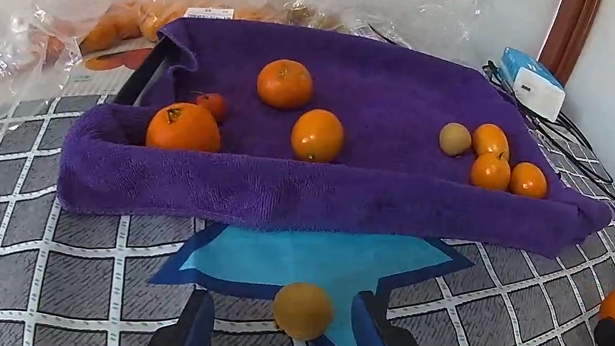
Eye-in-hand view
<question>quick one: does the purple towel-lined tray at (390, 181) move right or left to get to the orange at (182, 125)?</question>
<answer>Left.</answer>
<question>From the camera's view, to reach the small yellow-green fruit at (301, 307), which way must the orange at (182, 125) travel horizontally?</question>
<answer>Right.</answer>
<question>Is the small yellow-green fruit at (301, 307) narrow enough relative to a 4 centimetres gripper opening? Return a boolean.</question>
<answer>True</answer>
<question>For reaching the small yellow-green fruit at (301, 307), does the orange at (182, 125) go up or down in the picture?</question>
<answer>Down.</answer>
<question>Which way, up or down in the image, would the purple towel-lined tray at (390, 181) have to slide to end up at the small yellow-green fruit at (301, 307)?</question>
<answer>Down.</answer>
